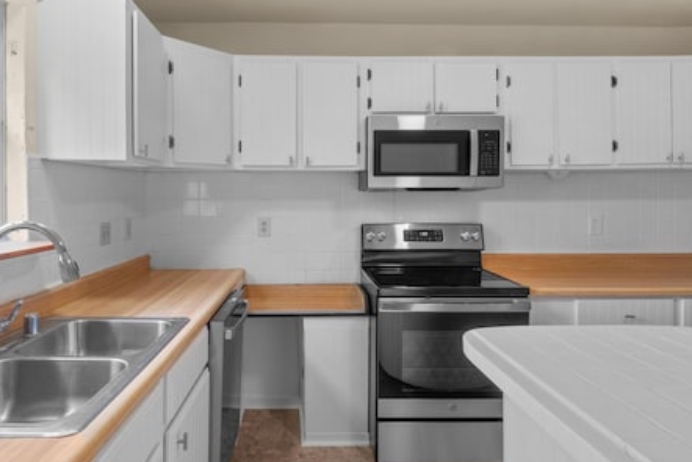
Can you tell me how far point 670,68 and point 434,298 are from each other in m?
1.95

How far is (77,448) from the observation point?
2.86 feet

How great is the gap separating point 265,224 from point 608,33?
8.26 feet

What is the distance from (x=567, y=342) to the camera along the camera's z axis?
1.31m

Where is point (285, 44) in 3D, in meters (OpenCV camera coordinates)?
(-0.39, -1.18, 3.17)

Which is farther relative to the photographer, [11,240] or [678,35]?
[678,35]

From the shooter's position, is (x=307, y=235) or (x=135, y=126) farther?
(x=307, y=235)

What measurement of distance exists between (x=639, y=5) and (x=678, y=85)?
51 cm

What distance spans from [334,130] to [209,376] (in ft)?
5.00

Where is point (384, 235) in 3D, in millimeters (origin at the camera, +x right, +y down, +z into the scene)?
(231, 26, 3198)

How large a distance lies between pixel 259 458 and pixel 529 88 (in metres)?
2.51

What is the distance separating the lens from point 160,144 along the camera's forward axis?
237 centimetres

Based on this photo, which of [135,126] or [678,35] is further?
[678,35]

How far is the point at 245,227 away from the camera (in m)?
3.18

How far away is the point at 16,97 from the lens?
1790mm

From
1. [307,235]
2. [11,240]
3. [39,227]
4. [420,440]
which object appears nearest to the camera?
[39,227]

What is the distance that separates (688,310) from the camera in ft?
9.09

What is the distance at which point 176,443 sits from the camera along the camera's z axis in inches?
60.4

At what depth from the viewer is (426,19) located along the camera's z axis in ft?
10.3

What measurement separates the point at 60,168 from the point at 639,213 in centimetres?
333

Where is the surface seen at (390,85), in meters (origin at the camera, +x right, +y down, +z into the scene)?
(0.25, -0.83, 2.91)

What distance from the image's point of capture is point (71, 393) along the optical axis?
4.65 ft

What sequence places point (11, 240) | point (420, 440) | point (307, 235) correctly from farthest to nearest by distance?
point (307, 235)
point (420, 440)
point (11, 240)
